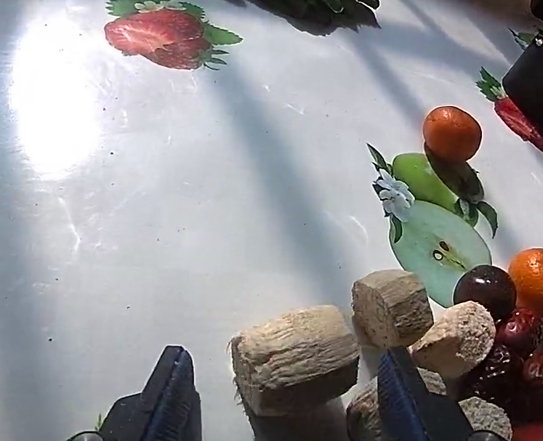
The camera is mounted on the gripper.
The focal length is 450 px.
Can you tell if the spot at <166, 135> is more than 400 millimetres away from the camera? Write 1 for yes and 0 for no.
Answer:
0
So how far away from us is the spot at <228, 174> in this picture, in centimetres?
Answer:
17.2 centimetres
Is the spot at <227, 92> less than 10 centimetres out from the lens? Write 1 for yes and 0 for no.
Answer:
0
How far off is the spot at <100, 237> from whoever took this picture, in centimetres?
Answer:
14.0 centimetres
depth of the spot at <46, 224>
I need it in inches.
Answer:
5.3 inches
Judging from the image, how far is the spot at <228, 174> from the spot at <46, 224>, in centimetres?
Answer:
7.1 centimetres
